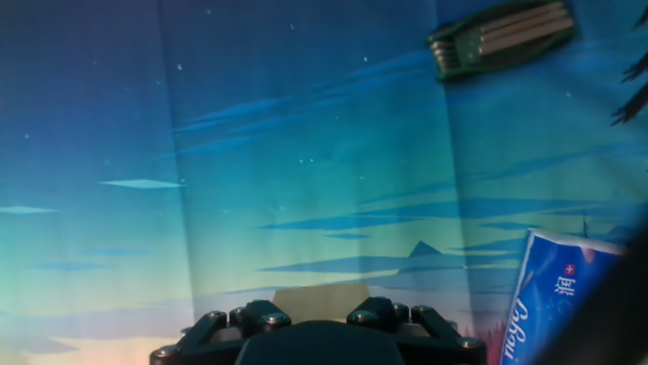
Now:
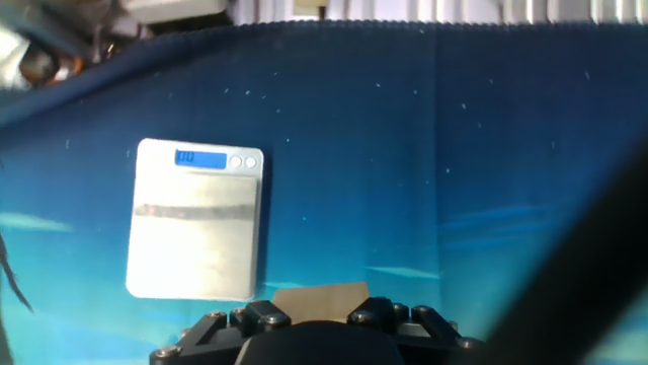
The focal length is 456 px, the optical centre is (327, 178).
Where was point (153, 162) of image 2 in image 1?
out of view
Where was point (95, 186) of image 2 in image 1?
out of view
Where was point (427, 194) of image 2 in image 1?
[159, 95]
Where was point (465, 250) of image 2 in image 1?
[206, 153]
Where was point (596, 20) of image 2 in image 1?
out of view
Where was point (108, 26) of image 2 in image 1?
out of view
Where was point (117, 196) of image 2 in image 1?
out of view
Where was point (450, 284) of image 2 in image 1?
[193, 190]
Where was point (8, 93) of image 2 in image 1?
out of view
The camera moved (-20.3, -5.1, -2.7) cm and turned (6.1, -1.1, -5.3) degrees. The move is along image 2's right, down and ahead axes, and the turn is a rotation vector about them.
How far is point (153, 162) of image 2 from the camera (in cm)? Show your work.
In image 1: out of view, so can't triangulate
Depth by eye ≈ 38.0 cm
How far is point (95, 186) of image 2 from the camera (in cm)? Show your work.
In image 1: out of view, so can't triangulate
Depth by eye ≈ 39.0 cm
